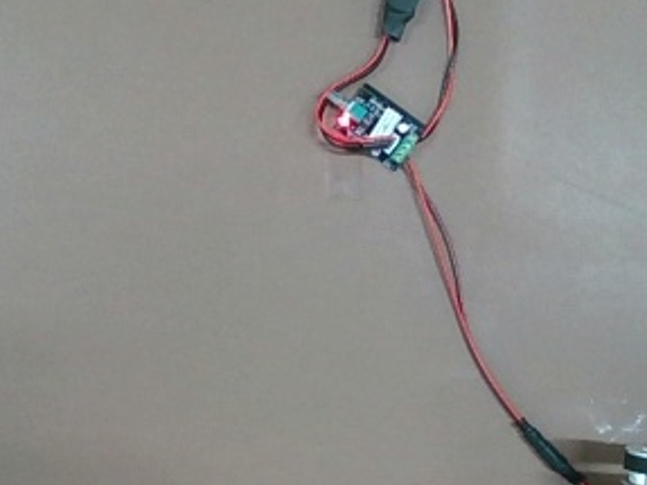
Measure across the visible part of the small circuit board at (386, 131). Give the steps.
True span ≈ 5.0 cm
Edge pixels: (348, 102), (411, 150)
Span in pixels = √((411 - 348)² + (150 - 102)²) = 79 px
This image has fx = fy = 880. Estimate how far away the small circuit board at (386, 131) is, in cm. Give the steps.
Depth = focal length · true span / span in pixels = 880 · 5.0 / 79 = 55.7 cm
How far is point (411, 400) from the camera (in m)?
0.591
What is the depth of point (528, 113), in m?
0.568
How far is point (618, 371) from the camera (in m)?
0.591
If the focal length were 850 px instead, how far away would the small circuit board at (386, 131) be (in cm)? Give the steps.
Depth = focal length · true span / span in pixels = 850 · 5.0 / 79 = 53.8 cm
